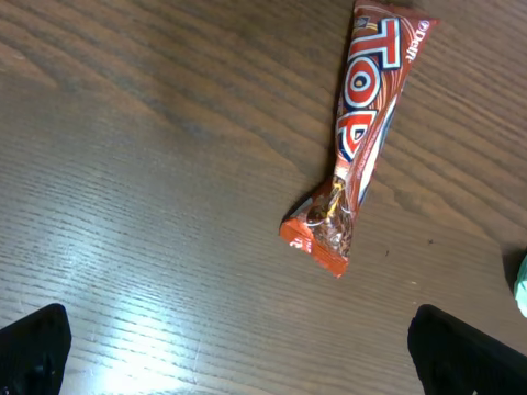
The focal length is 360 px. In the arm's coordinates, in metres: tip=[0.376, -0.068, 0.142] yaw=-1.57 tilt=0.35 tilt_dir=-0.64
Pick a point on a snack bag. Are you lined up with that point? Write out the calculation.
Snack bag: pixel (391, 29)
Where the gripper would land: (189, 209)
Offset right in the image: about 0.121 m
Offset up in the image: about 0.115 m
Image right, in the arm's axes = (cos(yaw), sin(yaw)) = (cos(-1.57), sin(-1.57)) = (0.001, -1.000)
Image up, in the arm's axes = (-sin(yaw), cos(yaw)) = (1.000, 0.001)
Move = offset right * image right + offset up * image up = 0.121 * (0.001, -1.000) + 0.115 * (1.000, 0.001) = (0.115, -0.121) m
Goal = tip + move = (0.376, -0.068) + (0.115, -0.121) = (0.491, -0.189) m
Length of the move = sqrt(0.115^2 + (-0.121)^2) = 0.167 m
Lined up (within 0.02 m)? 0.167 >= 0.02, so no
